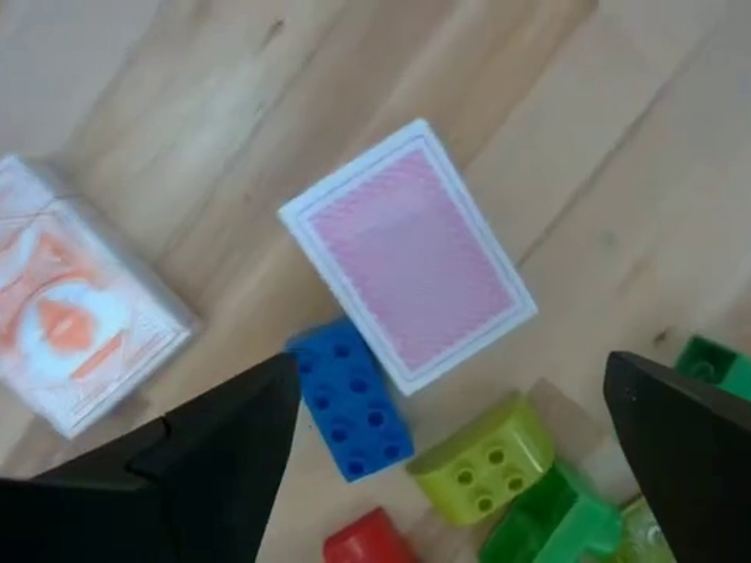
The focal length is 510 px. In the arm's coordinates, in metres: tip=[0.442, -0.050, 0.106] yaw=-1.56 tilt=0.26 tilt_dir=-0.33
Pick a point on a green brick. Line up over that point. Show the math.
Green brick: pixel (709, 362)
Where the gripper would land: (420, 309)
Error right in the image ≈ 0.130 m
Error up in the image ≈ -0.026 m
Image right, in the arm's axes = (cos(yaw), sin(yaw)) = (cos(-1.56), sin(-1.56)) = (0.011, -1.000)
Image up, in the arm's axes = (-sin(yaw), cos(yaw)) = (1.000, 0.011)
Move = error right × image right + error up × image up = 0.130 × (0.011, -1.000) + (-0.026) × (1.000, 0.011) = (-0.025, -0.130) m
Target = tip + move = (0.442, -0.050) + (-0.025, -0.130) = (0.417, -0.180) m
Length of the move = √((-0.025)² + (-0.130)²) = 0.132 m
Lined up before moving (within 0.02 m)? 0.132 ≥ 0.02, so no
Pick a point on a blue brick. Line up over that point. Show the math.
Blue brick: pixel (357, 419)
Where the gripper would land: (420, 309)
Error right in the image ≈ -0.025 m
Error up in the image ≈ -0.046 m
Image right, in the arm's axes = (cos(yaw), sin(yaw)) = (cos(-1.56), sin(-1.56)) = (0.011, -1.000)
Image up, in the arm's axes = (-sin(yaw), cos(yaw)) = (1.000, 0.011)
Move = error right × image right + error up × image up = -0.025 × (0.011, -1.000) + (-0.046) × (1.000, 0.011) = (-0.046, 0.024) m
Target = tip + move = (0.442, -0.050) + (-0.046, 0.024) = (0.396, -0.026) m
Length of the move = √((-0.046)² + 0.024²) = 0.052 m
Lined up before moving (within 0.02 m)? 0.052 ≥ 0.02, so no
